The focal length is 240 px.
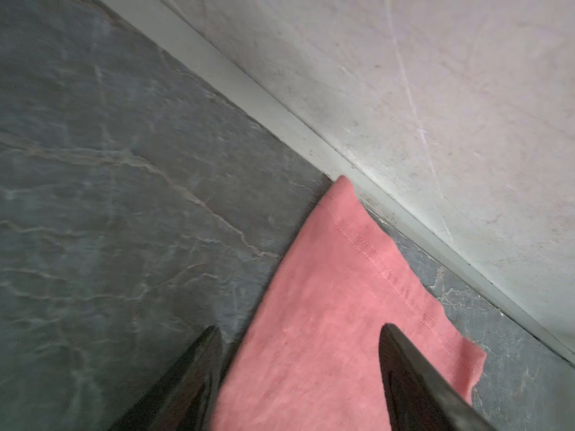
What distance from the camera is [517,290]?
281 mm

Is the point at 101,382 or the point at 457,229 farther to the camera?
the point at 457,229

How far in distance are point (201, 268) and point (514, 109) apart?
0.467ft

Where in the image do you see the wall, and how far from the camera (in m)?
[479, 94], 0.093 m

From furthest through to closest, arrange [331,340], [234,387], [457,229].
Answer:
[457,229], [331,340], [234,387]

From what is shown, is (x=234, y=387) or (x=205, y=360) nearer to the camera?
(x=205, y=360)

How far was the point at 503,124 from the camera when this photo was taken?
10.0 cm

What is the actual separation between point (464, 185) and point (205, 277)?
0.159 m

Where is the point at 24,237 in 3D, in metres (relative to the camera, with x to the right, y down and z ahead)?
(-0.076, 0.006, 0.075)

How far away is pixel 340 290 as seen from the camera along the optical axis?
5.36 inches

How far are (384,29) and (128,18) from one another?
0.096 m

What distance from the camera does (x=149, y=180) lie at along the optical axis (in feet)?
0.299

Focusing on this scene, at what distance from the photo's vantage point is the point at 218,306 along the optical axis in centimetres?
10.2

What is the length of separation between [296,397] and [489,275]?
0.911 feet

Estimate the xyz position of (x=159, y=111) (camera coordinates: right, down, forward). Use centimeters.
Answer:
(-4.8, -3.8, 9.4)

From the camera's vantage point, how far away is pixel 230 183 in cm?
10.7

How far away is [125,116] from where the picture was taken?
8.8 cm

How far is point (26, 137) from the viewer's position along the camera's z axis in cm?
7.6
